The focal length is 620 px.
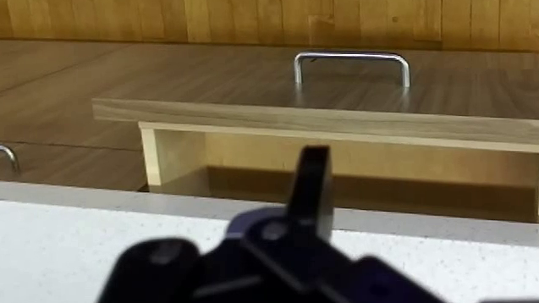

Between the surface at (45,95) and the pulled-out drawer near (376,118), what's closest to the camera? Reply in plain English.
Going with the pulled-out drawer near (376,118).

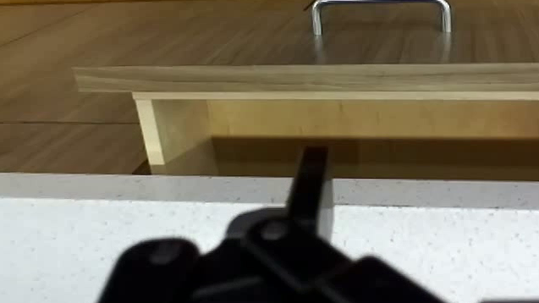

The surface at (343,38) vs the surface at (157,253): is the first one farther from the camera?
yes

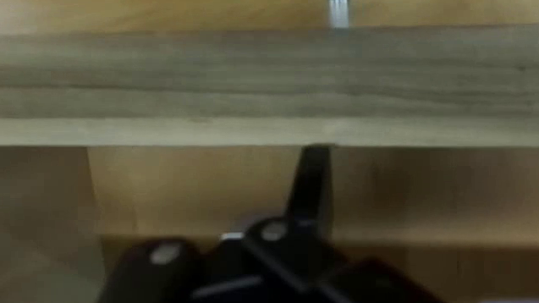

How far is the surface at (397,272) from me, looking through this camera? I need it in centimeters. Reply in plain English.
The surface at (397,272) sits about 9.7 centimeters away.

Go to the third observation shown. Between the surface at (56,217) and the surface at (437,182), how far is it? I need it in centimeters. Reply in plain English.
15.0 centimeters or so.

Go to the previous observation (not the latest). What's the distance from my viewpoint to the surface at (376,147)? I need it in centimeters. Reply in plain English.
Depth: 54.8 centimeters.

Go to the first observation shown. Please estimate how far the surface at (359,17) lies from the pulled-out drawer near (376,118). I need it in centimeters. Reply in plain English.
Around 84.6 centimeters, point to point.

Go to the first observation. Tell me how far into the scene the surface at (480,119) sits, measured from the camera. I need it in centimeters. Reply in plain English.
The depth is 45.2 centimeters.

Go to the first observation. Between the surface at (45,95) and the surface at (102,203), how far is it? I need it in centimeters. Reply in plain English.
Around 52.2 centimeters, point to point.

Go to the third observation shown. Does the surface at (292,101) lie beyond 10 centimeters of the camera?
yes

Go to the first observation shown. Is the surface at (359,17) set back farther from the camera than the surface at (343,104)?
yes

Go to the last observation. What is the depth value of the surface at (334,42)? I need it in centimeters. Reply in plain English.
It's roughly 13.8 centimeters from the lens.

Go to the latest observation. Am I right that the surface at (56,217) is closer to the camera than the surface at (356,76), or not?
no

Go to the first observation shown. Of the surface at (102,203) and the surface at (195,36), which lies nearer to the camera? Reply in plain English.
The surface at (102,203) sits closer.

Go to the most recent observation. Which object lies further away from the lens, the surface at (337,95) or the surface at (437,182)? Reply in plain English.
It's the surface at (437,182).

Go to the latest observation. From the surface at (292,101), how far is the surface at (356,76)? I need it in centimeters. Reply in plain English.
~1.6 centimeters

